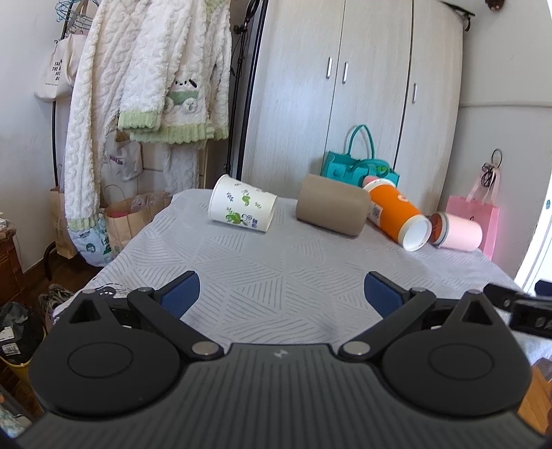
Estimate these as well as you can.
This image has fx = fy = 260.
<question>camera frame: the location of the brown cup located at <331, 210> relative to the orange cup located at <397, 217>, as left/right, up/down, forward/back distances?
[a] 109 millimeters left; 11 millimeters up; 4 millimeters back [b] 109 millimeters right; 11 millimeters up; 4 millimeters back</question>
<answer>[a] 109 millimeters left; 11 millimeters up; 4 millimeters back</answer>
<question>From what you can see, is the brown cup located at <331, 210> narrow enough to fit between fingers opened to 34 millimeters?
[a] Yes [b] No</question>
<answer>[b] No</answer>
